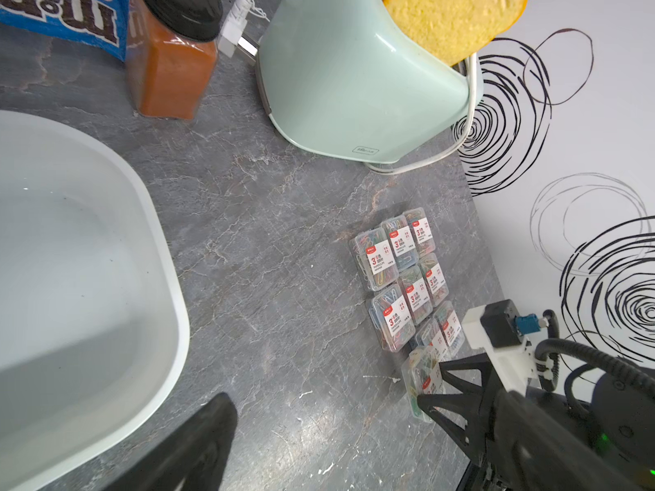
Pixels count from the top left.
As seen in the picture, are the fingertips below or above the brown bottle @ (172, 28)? below
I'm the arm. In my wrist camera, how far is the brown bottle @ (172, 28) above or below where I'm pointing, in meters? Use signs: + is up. 0.125
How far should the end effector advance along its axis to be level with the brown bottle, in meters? 0.145
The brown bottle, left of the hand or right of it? left
